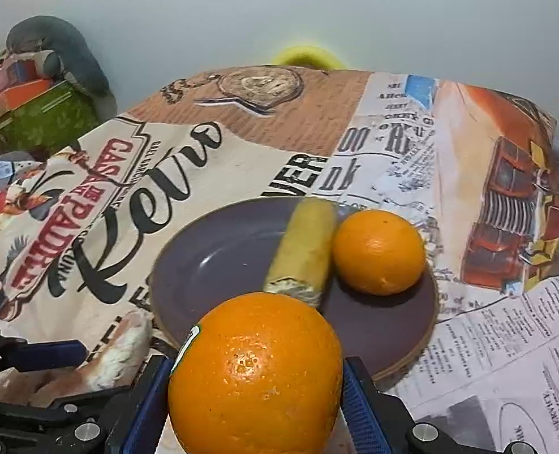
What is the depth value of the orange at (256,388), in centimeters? around 8.8 cm
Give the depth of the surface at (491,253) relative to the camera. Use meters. around 0.245 m
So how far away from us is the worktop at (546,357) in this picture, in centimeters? around 16.7 cm
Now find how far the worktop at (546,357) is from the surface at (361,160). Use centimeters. around 26.3 cm
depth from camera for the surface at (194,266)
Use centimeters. around 24.3 cm
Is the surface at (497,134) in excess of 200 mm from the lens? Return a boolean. true
